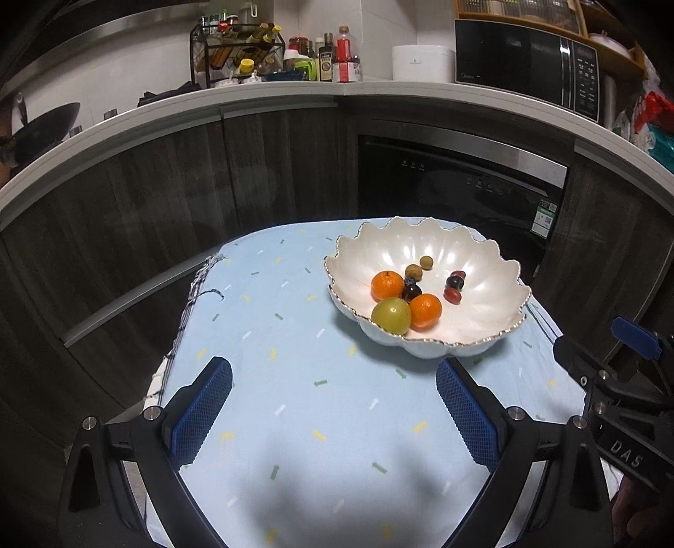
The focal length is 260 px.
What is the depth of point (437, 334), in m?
0.309
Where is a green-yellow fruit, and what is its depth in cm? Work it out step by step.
Pixel: (391, 315)
Edge pixels: (377, 304), (409, 325)
Span in the image = sqrt((409 - 377)**2 + (325 - 304)**2) = 38 px
Actual span ~ 4.5 cm
Distance = focal length * actual span / span in the image = 260 * 4.5 / 38 = 30.8 cm
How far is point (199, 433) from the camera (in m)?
0.074
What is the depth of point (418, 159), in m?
0.598
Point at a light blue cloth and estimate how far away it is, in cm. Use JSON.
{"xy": [368, 461], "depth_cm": 19.9}
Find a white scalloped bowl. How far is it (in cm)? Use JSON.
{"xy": [490, 312], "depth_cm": 31.9}
